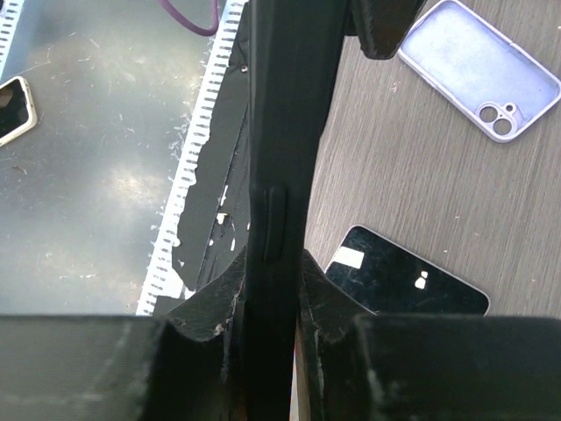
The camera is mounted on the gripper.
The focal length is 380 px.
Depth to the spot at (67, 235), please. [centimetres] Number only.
49.4
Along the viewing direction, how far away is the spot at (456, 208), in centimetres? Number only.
36.6
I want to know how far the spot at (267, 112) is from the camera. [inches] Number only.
3.2
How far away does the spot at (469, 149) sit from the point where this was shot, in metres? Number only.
0.368
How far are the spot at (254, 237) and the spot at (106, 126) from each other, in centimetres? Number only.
47.6
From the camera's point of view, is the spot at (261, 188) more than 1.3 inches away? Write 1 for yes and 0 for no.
1
